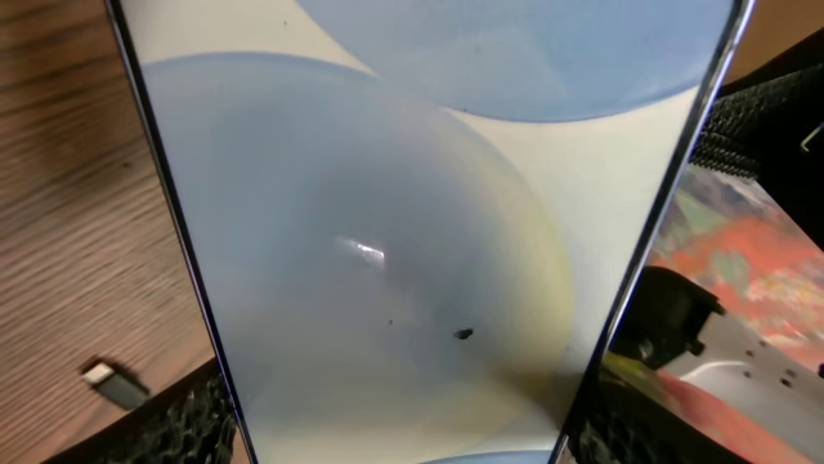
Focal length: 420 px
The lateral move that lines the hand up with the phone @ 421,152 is 0.1 inches to the right.
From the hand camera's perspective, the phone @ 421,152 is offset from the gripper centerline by 2.2 inches up.
